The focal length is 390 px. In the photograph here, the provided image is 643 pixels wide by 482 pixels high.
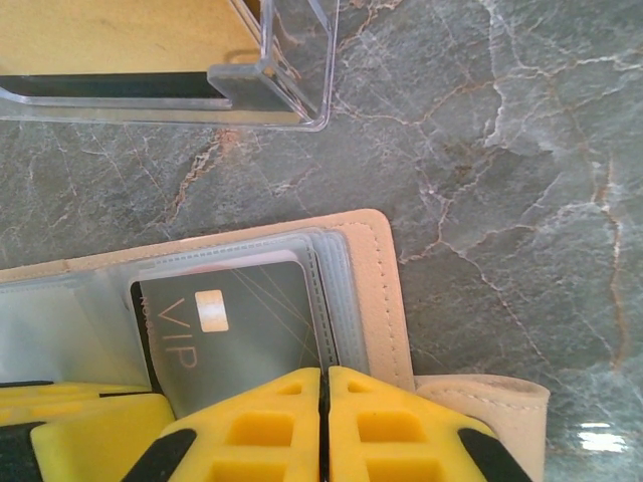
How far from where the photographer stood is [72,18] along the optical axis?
7.1cm

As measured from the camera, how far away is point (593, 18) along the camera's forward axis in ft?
0.243

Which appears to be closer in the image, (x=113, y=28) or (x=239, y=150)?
(x=113, y=28)

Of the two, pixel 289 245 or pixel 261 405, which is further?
pixel 289 245

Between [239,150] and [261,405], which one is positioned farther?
[239,150]

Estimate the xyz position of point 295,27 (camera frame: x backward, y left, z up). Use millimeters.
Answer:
(-93, 7, 50)

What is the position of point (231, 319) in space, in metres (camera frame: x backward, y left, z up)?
(-0.103, 0.025, -0.022)

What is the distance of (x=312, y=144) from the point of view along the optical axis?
0.314 feet

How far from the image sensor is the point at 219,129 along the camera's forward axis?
4.09 inches

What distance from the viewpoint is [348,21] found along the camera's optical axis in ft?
0.293

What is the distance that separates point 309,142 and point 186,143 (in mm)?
37

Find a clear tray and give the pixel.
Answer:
(290,101)

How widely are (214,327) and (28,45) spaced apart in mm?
76

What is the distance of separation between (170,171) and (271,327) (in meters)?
0.053

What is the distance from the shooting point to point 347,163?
9.3cm

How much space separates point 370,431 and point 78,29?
0.093 meters

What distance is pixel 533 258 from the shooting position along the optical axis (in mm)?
83

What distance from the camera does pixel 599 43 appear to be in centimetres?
7.4
